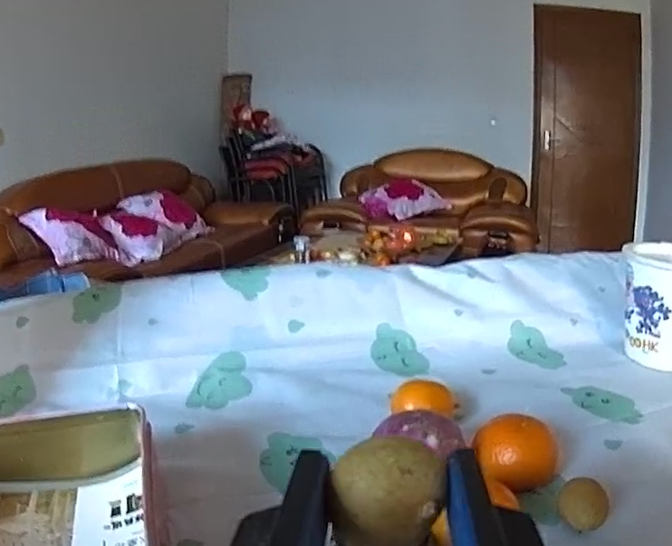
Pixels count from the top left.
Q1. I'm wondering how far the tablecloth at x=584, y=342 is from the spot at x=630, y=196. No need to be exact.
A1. 414 centimetres

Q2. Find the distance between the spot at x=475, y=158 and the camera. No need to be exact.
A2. 394 centimetres

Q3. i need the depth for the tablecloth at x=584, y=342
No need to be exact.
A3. 47 centimetres

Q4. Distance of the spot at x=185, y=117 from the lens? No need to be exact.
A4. 410 centimetres

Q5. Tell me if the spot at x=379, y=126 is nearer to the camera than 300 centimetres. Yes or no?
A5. no

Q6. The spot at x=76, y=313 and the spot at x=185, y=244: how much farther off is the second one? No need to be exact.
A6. 249 centimetres

